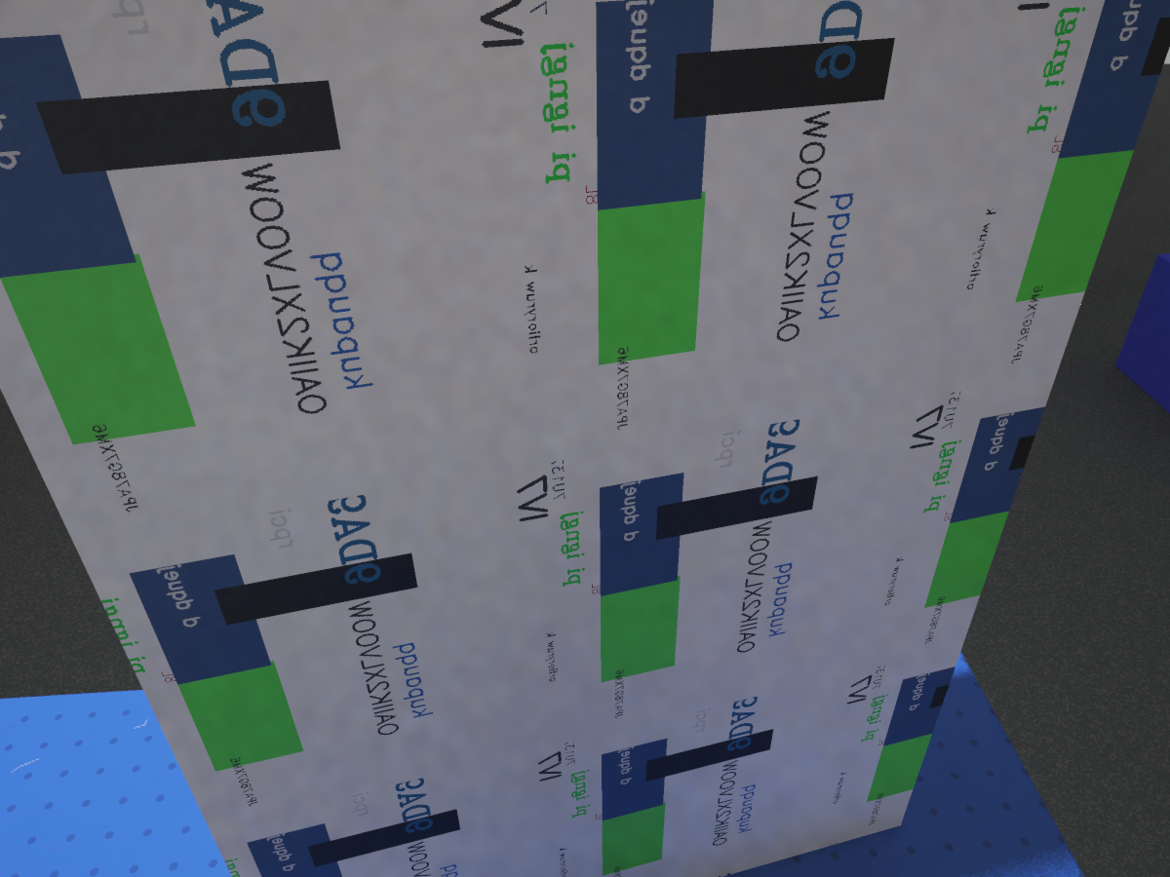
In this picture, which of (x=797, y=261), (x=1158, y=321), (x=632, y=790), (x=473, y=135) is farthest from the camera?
(x=1158, y=321)

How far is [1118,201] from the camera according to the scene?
9.179 ft

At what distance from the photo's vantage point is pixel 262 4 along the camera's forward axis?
0.377 feet

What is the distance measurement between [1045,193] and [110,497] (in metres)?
0.181

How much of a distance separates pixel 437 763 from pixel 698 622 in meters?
0.073

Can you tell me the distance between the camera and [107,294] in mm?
130

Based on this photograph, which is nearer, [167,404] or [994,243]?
[167,404]

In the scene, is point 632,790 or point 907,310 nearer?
point 907,310

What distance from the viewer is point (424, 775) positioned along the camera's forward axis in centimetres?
21.4

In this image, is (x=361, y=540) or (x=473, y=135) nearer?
(x=473, y=135)

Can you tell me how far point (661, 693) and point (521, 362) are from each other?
0.351 feet

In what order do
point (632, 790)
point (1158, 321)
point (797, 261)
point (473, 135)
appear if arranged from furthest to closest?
1. point (1158, 321)
2. point (632, 790)
3. point (797, 261)
4. point (473, 135)

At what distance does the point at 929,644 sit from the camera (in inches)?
9.50

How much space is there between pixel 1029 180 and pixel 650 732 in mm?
158

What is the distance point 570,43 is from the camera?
5.04 inches

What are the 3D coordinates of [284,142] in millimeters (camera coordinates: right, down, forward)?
(-44, -43, 125)

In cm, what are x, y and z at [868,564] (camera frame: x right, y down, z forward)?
(7.0, 3.1, 21.4)

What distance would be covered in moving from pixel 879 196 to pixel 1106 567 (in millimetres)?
1517

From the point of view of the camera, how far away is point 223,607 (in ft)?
0.554

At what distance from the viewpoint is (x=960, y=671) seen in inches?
13.91

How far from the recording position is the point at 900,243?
16.3cm

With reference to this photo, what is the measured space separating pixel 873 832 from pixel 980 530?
13.6cm

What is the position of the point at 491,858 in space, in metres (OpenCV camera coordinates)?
(-0.026, 0.118, 0.243)
